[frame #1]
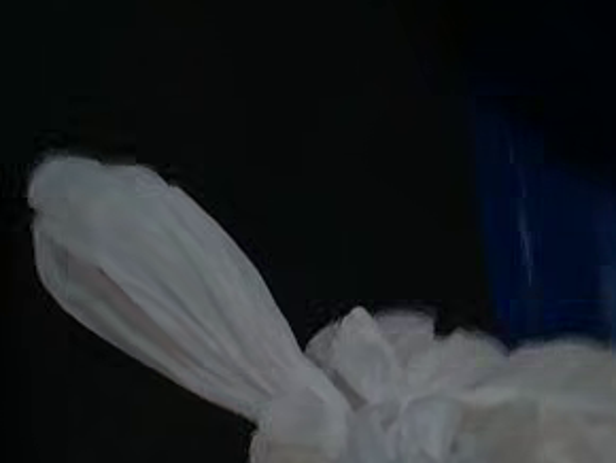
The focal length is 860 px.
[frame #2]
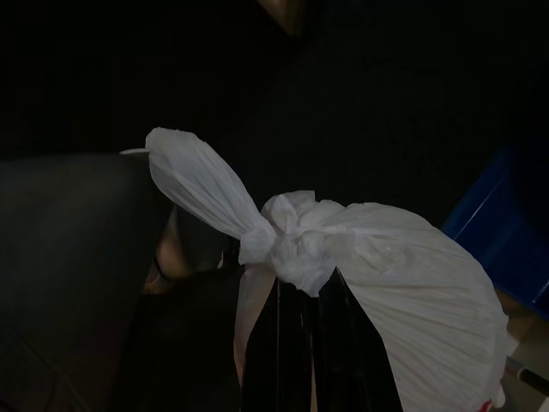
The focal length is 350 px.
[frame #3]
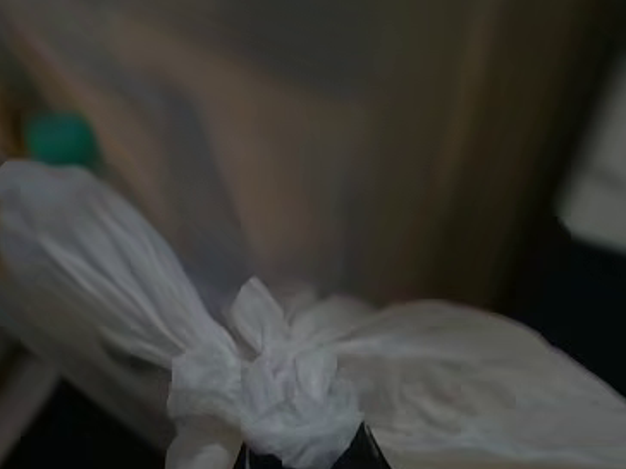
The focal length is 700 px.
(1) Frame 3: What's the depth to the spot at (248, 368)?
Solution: 4.0 inches.
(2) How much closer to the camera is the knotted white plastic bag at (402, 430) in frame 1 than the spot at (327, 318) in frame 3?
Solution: 1.1 inches.
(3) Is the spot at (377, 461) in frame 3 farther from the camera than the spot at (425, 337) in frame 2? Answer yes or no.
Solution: No.
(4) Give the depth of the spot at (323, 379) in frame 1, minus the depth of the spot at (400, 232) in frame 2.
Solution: -1.1 inches.
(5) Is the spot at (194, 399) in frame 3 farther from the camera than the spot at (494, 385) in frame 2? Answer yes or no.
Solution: No.
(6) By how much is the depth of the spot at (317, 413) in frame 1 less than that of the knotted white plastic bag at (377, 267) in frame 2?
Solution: 0.9 inches.
